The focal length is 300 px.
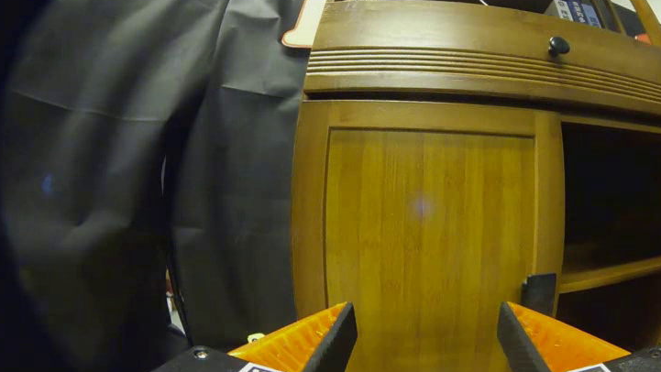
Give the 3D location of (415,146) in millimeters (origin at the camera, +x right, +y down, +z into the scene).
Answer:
(73, -40, 245)

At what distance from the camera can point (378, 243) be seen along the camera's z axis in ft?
0.818

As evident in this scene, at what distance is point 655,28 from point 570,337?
1.791ft

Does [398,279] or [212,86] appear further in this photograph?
[212,86]

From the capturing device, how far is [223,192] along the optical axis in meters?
0.639

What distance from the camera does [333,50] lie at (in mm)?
269

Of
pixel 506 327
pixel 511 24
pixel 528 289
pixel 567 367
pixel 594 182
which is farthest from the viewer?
pixel 594 182

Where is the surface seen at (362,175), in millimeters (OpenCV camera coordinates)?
(28, -10, 255)

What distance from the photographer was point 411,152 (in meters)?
0.246

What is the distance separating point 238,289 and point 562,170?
2.270 ft

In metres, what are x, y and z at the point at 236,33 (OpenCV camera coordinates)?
(-0.281, -0.430, 0.649)

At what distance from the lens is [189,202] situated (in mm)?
584

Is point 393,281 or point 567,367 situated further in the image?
point 393,281

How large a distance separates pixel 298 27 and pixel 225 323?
0.863m

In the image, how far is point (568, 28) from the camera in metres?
0.209

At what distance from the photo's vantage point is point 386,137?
25.1 centimetres

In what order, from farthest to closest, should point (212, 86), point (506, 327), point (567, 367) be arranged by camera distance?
point (212, 86)
point (506, 327)
point (567, 367)

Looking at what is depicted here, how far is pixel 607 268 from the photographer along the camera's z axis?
227mm

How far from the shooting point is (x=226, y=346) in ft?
1.956

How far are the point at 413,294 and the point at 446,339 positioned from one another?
0.065 metres

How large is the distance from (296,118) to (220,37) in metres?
0.322

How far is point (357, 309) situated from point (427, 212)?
122mm
